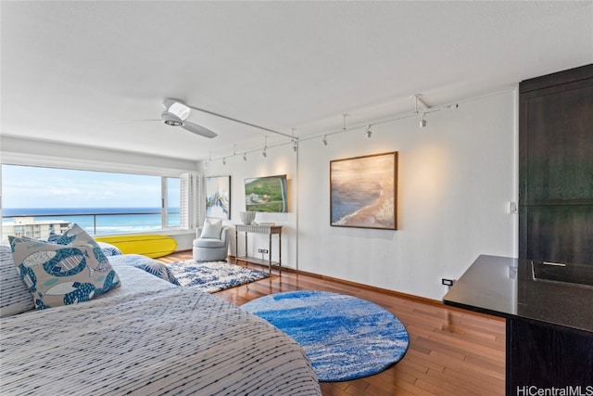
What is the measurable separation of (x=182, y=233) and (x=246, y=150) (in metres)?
2.84

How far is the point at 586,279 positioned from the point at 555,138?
173 cm

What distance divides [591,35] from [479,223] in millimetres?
1845

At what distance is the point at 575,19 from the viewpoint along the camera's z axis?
166cm

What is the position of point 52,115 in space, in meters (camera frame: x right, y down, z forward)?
(-3.18, -1.07, 3.43)

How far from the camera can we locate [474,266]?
5.20 ft

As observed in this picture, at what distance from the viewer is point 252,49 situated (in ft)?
6.54

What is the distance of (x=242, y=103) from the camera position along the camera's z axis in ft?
10.1

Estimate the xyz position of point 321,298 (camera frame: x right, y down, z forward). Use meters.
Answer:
(0.32, 1.30, 3.41)

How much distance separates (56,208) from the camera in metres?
7.68

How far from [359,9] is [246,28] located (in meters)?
0.73

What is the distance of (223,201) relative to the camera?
20.9ft

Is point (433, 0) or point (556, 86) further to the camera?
point (556, 86)

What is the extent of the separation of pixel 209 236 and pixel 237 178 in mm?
1451

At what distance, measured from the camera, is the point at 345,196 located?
4.11 meters

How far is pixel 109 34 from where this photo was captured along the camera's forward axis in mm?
1798

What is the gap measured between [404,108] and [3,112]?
199 inches

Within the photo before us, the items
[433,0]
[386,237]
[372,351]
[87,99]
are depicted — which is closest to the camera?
[433,0]

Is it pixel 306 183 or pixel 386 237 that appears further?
pixel 306 183

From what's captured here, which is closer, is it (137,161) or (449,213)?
(449,213)

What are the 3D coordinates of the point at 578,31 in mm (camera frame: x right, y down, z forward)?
(1908, -1128, 1778)

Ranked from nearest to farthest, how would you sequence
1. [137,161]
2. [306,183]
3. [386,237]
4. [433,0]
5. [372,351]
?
[433,0], [372,351], [386,237], [306,183], [137,161]

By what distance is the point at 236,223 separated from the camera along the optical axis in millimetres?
5980
